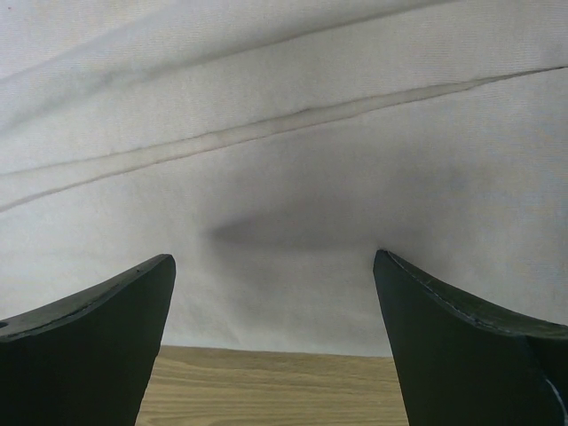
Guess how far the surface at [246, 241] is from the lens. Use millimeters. about 165mm
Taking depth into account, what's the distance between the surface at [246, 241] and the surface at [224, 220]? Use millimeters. about 14mm
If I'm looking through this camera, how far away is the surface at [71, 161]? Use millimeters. about 172mm
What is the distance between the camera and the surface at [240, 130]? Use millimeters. about 147mm
